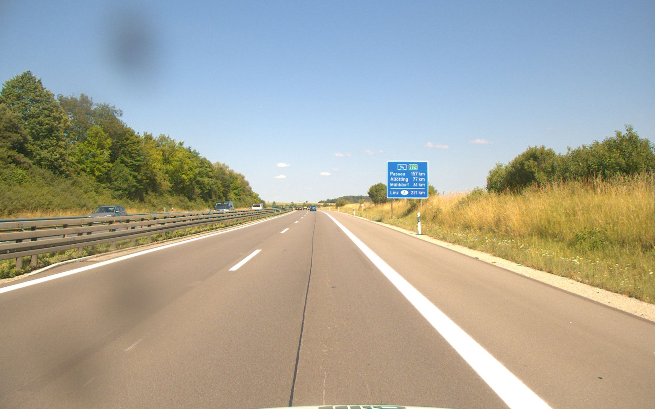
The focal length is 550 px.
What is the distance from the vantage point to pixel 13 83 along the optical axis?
5747 cm

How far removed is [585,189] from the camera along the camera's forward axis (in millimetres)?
21180

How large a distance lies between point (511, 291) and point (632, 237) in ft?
18.8

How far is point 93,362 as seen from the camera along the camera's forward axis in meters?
5.29

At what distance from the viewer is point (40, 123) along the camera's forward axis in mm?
56396

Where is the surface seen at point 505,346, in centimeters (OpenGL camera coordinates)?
(184, -148, -589)

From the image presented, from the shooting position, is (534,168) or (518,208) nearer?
(518,208)

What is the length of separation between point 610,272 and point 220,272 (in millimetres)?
8178

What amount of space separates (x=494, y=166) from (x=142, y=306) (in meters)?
29.1

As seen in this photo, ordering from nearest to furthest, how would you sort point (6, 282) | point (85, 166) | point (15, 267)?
1. point (6, 282)
2. point (15, 267)
3. point (85, 166)

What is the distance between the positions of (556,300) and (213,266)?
8.07 metres

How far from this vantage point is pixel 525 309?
7920mm

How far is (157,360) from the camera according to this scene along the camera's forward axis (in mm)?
5476

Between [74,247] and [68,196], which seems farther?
[68,196]

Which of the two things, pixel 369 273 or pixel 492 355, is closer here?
pixel 492 355

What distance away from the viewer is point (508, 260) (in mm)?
15079

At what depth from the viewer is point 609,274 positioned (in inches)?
435

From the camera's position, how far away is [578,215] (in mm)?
16923

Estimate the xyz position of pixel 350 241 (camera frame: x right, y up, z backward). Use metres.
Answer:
(0.70, -1.53, -21.73)

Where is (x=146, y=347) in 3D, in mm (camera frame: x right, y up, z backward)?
(-1984, -1489, -5860)

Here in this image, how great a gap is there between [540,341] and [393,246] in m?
13.2

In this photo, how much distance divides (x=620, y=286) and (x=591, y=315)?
317cm

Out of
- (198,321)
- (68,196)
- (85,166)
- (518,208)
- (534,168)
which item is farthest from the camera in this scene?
(85,166)
